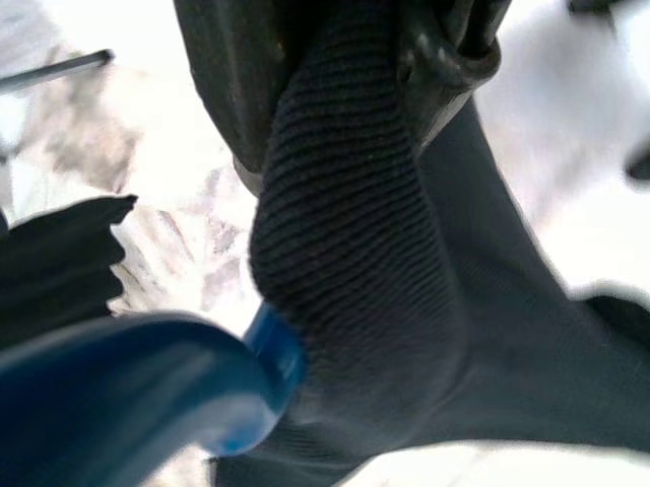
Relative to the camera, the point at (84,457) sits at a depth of 4.2 cm.
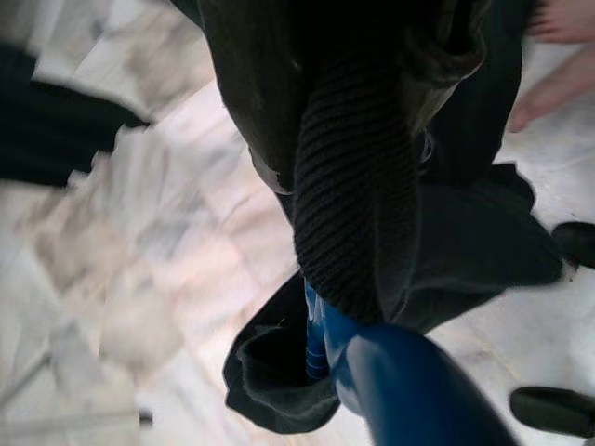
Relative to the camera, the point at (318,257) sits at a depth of 6.7 cm.
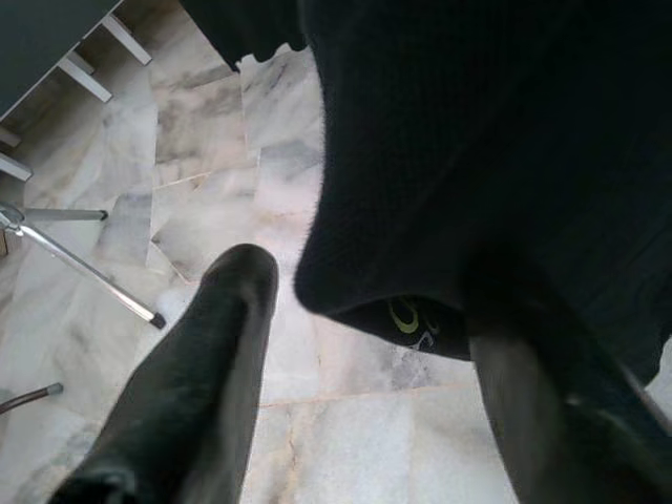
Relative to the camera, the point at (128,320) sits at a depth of 97.8 cm.
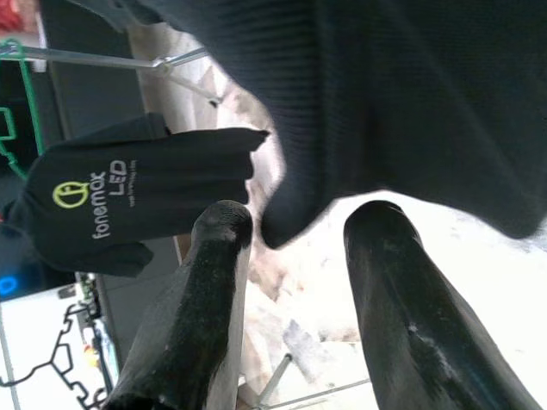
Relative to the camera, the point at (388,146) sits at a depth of 8.2 cm.
